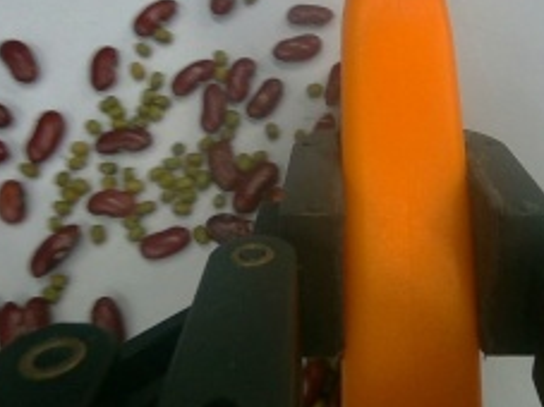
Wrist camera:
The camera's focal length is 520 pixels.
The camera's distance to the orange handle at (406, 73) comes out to 0.08 m.
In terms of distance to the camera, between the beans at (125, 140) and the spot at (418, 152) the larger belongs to the beans at (125, 140).
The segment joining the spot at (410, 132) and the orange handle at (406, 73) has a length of 0.01 m.
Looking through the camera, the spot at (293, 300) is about 0.06 m away.
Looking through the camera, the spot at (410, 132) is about 0.08 m away.
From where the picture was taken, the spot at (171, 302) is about 0.15 m away.
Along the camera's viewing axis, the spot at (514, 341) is 0.07 m out.
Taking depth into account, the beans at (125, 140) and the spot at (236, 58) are 0.04 m apart.
